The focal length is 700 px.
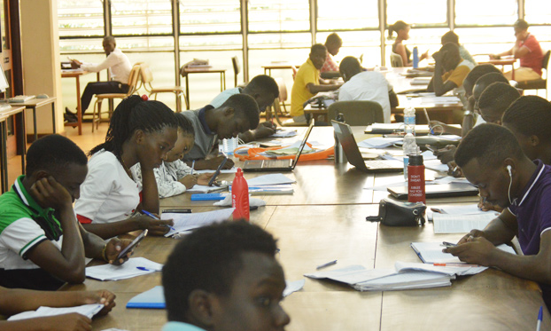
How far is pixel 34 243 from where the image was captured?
202 centimetres

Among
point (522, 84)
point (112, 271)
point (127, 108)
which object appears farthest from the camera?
point (522, 84)

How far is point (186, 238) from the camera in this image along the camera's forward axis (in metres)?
1.12

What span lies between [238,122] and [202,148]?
0.29 m

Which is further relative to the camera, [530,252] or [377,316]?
[530,252]

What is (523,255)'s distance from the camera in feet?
6.91

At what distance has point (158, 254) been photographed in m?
2.23

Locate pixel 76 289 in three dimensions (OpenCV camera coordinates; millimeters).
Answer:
(-553, 345, 1931)

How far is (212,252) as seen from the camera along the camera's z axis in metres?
1.09

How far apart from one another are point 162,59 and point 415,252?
32.1 ft

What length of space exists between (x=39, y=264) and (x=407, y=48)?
9648 millimetres

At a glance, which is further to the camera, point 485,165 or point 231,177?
point 231,177

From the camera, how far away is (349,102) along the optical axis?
5561 millimetres

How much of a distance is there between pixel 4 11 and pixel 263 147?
496 cm

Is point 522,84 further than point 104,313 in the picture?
Yes

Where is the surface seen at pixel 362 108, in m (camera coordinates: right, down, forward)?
(0.70, -0.45, 5.55)

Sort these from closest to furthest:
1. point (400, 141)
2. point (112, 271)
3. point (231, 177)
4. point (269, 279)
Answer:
point (269, 279) → point (112, 271) → point (231, 177) → point (400, 141)

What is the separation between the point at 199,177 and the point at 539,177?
1.76 meters

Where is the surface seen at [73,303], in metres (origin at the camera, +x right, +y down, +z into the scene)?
(-0.50, 0.34, 1.72)

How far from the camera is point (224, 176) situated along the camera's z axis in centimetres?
359

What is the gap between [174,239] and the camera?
242 cm

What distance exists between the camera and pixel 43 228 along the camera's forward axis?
7.10 feet

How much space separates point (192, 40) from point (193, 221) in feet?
30.3
